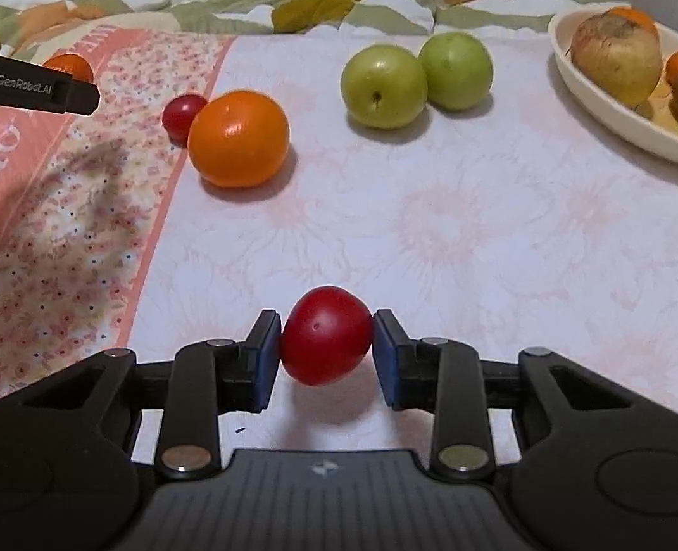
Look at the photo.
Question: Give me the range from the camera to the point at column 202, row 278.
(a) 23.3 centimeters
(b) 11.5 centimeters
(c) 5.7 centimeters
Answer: a

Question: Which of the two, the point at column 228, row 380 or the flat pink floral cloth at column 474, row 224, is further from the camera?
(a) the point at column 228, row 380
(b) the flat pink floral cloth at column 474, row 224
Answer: b

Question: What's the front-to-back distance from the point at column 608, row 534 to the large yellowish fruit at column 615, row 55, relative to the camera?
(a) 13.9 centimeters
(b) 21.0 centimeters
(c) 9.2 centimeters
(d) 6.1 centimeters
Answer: b

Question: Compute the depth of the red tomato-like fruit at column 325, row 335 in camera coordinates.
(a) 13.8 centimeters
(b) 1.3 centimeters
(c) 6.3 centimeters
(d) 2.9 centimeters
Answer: a

